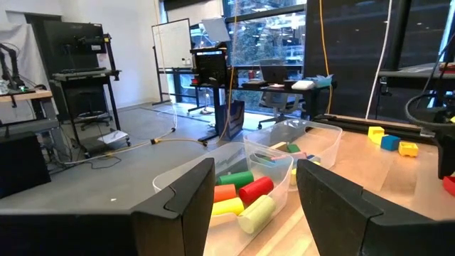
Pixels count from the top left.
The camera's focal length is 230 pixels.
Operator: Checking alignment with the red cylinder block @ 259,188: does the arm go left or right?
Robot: right
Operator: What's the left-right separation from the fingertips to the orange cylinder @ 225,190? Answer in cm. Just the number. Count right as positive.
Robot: -1.8
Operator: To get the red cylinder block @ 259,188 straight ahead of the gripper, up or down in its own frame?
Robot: down
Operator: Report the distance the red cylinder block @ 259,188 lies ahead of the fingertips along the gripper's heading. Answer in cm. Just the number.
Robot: 23.4
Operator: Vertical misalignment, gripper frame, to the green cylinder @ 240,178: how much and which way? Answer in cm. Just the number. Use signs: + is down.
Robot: +16.6
